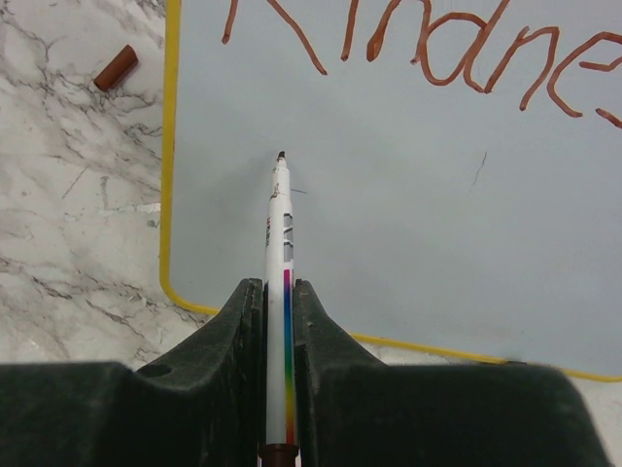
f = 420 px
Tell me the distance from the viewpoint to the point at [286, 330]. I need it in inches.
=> 4.9
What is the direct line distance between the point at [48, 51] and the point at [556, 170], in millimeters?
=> 371
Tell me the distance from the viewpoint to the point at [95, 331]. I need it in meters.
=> 0.286
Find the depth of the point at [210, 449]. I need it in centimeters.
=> 5.7
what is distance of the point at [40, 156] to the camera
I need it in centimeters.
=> 30.7
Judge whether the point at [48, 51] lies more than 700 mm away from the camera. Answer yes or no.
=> no
